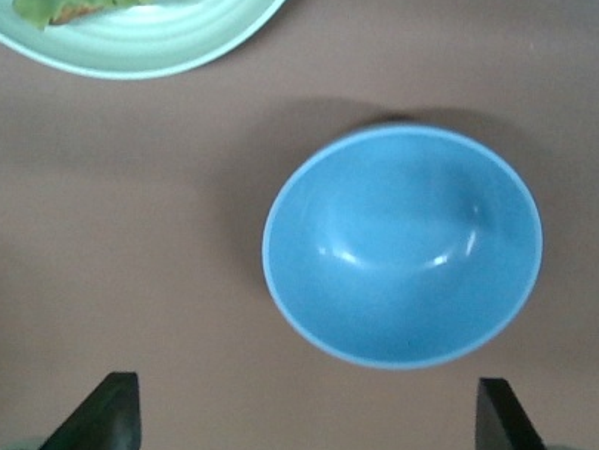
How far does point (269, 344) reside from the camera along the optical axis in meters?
0.38

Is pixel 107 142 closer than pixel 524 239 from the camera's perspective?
No

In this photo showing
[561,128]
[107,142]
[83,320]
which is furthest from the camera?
[83,320]

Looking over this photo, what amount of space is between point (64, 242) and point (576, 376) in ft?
1.10

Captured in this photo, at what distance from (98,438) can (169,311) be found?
0.799 feet

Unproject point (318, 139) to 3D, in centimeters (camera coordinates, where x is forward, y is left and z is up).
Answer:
(31.2, -1.1, 4.7)

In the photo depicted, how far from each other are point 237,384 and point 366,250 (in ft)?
0.45

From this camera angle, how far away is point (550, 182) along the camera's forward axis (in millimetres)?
310

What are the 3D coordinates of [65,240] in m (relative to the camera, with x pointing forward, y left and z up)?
(0.355, 0.139, -0.009)

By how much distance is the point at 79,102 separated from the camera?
0.31 meters

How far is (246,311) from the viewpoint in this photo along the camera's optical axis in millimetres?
368

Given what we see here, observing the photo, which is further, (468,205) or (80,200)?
(80,200)

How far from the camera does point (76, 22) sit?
0.933 feet

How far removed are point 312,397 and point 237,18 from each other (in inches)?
9.95

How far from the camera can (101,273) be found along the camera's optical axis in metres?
0.36

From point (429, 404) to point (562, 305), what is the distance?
11.3 centimetres

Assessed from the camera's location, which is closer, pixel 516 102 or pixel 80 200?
pixel 516 102

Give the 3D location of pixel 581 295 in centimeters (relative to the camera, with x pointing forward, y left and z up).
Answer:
(34.1, -17.3, -4.3)

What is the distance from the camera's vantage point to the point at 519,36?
275mm

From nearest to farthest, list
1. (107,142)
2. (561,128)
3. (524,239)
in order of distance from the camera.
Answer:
(524,239) → (561,128) → (107,142)

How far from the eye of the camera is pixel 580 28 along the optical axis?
0.27m

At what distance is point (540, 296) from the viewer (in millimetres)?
345

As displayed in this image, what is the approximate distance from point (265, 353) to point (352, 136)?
0.18 m
